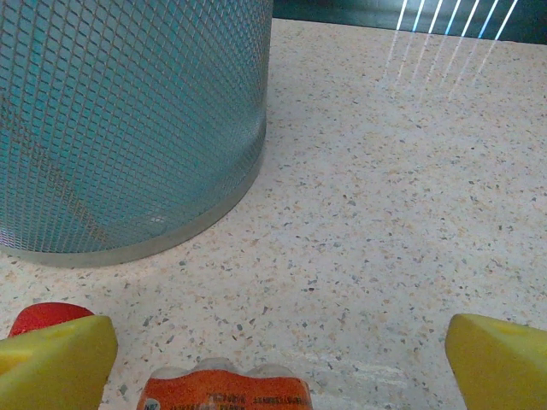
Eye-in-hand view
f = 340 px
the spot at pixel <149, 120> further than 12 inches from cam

No.

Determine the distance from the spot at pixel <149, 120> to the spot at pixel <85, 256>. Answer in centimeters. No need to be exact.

~9 centimeters.

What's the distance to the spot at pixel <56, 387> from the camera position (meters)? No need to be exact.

~0.07 meters.

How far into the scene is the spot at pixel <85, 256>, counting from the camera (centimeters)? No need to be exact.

~18 centimeters.

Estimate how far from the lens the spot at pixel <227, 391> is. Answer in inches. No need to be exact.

~4 inches.

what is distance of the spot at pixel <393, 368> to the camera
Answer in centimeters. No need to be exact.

~16 centimeters.

